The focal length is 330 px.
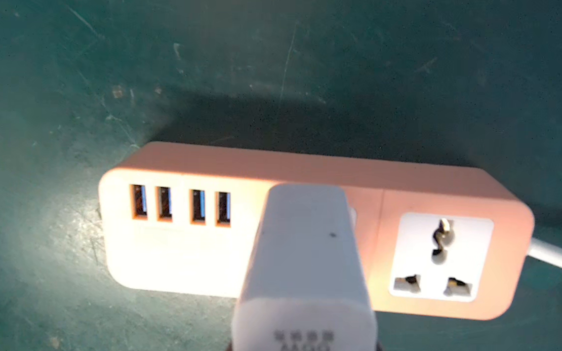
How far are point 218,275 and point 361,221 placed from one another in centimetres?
5.7

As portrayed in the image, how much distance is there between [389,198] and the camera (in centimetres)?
11.5

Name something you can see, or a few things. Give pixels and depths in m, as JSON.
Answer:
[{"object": "orange-pink power strip", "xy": [452, 194], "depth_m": 0.115}, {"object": "white charger cube", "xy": [303, 292], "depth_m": 0.063}]

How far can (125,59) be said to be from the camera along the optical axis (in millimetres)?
141

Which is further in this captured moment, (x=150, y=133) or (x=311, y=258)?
(x=150, y=133)

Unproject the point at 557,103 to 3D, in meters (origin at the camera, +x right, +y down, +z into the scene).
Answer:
(0.113, -0.027, 0.130)

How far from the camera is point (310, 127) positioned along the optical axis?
142mm

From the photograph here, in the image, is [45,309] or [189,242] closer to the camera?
[189,242]

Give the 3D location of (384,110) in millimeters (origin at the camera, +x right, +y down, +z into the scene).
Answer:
(44, -25, 137)

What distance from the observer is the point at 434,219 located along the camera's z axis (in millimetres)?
116

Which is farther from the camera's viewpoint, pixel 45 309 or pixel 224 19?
pixel 45 309

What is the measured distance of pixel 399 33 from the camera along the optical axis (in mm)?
128

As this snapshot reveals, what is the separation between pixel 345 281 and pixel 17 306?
200mm

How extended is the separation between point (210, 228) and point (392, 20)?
0.10m

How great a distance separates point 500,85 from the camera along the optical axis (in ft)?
0.43

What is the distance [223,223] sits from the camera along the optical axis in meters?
0.12

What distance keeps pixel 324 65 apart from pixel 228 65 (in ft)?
0.13

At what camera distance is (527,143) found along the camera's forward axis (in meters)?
0.14
